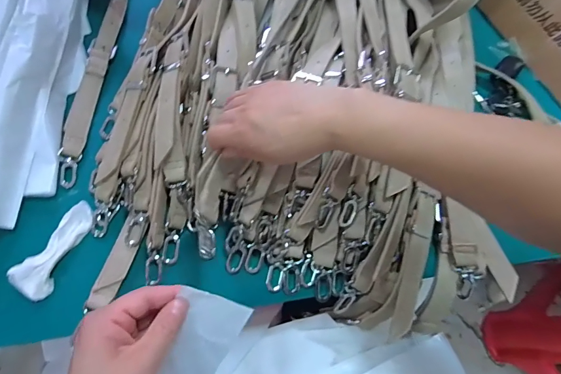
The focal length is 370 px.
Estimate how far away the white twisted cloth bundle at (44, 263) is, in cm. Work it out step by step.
Opposite edges: (92, 209), (14, 287)
Real size ≈ 11.2 cm
Size in pixels = √((92 − 14)² + (287 − 209)²) = 110 px
Depth = focal length × real size / size in pixels = 370 × 11.2 / 110 = 37.7 cm
